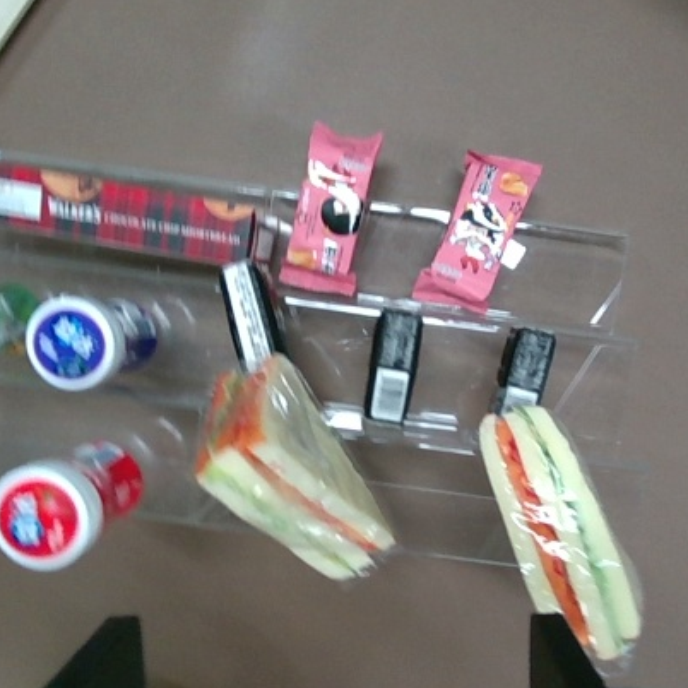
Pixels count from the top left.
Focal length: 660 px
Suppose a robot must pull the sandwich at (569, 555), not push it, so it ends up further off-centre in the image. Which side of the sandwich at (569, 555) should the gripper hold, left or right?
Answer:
Right
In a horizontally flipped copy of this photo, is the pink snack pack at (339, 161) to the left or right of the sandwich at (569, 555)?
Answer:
Right
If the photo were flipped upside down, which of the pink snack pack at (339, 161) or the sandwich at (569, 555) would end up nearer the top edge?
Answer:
The sandwich
